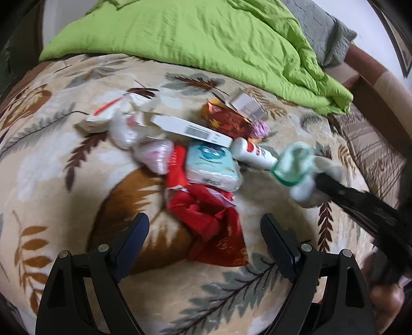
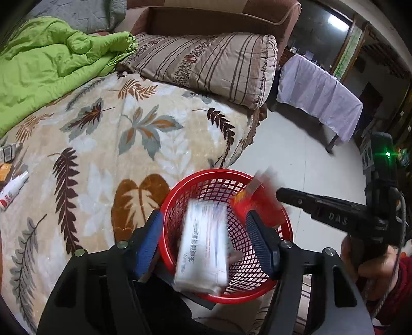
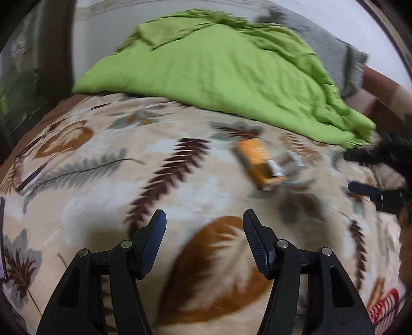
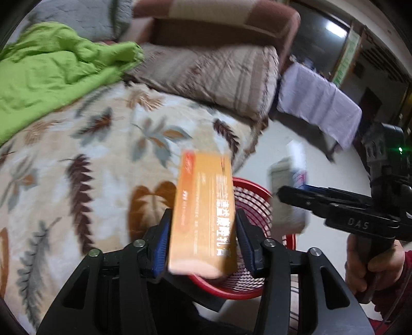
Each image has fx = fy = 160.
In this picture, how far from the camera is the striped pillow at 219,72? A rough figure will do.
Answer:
0.46 m.
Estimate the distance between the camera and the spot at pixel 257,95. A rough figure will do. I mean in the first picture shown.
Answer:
0.38 m.
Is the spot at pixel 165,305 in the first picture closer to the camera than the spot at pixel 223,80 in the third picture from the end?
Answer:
Yes.
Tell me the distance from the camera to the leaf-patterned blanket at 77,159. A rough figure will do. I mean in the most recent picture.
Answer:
0.24 m.
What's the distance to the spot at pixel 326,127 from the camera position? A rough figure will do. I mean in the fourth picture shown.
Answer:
1.36 m.
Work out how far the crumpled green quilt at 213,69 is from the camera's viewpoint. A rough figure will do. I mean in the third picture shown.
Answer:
0.42 m.
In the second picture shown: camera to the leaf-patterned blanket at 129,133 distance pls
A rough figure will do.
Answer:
0.28 m.
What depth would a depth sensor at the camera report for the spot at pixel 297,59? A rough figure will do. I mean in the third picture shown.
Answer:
0.47 m.
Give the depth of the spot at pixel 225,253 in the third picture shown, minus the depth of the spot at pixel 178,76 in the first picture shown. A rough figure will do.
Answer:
-0.17 m.
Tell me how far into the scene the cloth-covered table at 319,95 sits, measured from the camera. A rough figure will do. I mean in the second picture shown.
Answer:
1.20 m.
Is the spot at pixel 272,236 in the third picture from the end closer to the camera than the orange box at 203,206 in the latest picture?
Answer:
Yes.
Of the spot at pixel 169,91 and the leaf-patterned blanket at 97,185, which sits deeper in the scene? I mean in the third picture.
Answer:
The spot at pixel 169,91.
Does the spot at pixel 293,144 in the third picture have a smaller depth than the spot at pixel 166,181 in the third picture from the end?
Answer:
No.
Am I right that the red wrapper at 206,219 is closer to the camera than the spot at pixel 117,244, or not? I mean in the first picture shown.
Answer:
No.
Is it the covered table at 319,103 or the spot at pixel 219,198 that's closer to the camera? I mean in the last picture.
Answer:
The spot at pixel 219,198.
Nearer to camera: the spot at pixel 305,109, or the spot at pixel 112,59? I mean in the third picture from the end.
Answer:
The spot at pixel 112,59.
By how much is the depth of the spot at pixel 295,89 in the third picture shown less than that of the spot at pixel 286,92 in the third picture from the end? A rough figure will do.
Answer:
0.89 m.
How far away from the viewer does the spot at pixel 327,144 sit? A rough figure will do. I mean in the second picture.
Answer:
1.56 m.
